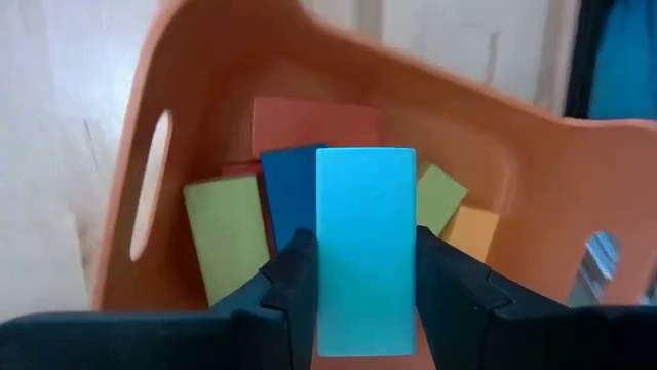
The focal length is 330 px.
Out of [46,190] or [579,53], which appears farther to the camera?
[579,53]

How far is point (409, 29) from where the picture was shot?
0.178 m

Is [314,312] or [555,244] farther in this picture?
[555,244]

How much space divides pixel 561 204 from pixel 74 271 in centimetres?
24.9

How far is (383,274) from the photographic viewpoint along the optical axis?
0.306 feet

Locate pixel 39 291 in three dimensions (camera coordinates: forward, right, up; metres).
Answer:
(0.151, -0.134, -0.047)

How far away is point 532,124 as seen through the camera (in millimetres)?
170

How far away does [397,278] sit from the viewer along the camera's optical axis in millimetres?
93

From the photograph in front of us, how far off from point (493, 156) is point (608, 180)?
0.193 feet

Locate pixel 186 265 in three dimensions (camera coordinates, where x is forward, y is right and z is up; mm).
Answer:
(150, -66, -35)

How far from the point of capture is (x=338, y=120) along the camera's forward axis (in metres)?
0.161

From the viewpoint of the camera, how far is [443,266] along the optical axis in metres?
0.078

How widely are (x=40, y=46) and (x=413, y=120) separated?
0.173m

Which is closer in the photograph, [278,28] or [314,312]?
[314,312]

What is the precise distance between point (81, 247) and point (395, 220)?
148 mm

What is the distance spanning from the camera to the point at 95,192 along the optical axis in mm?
150

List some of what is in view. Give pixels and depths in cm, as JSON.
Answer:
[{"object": "salmon tray", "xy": [309, 94], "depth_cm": 16.5}, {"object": "teal bar", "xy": [366, 247], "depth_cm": 9.3}]

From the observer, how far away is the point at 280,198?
14.0 cm
